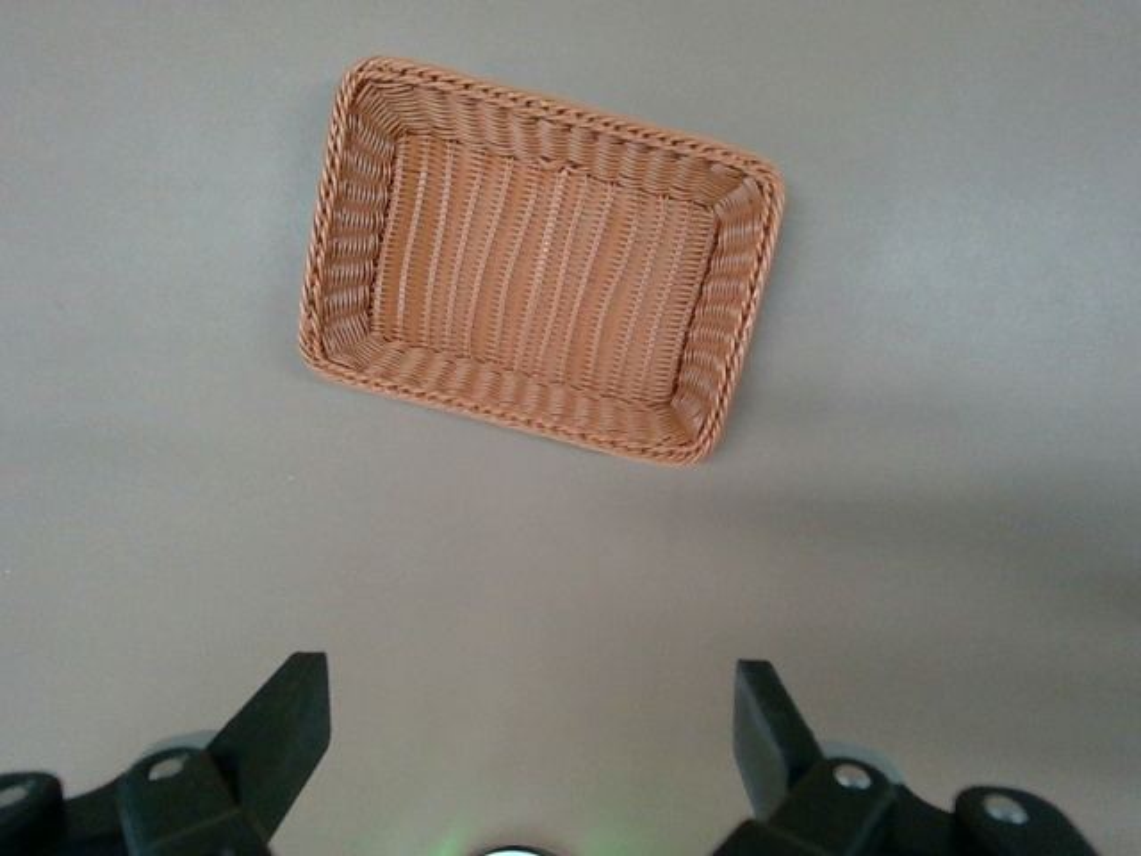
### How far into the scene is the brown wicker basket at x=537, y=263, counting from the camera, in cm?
About 58.4 centimetres

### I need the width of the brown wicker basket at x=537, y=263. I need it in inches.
About 13.4 inches

